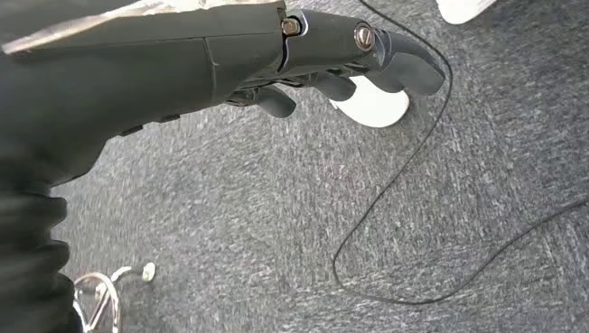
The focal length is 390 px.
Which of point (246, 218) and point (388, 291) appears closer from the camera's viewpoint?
point (388, 291)

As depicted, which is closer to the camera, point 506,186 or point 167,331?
point 506,186

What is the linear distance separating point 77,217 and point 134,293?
20.70 inches

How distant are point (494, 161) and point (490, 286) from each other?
0.20 m

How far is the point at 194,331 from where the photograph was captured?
914 mm

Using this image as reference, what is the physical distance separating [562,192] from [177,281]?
0.88 metres

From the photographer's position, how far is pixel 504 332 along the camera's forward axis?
52.9 cm

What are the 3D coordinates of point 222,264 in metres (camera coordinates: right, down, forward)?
(-0.169, 0.235, 0.939)

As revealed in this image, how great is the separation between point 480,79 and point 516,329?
0.43 m

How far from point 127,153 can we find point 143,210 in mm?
282

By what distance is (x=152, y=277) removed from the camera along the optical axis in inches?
43.15

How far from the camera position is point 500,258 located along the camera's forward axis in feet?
1.86

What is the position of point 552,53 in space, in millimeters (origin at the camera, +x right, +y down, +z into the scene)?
(439, -193, 636)

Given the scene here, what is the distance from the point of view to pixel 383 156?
0.76 m

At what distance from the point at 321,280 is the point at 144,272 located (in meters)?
0.61

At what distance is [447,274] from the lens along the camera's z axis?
607 mm

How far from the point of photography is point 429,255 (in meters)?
0.64

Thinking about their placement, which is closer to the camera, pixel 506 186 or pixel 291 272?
pixel 506 186

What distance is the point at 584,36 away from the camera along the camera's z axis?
2.014 feet

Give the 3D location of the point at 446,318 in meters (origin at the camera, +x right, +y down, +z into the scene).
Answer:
(0.238, 0.237, 0.583)

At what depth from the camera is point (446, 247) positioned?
62.3 centimetres
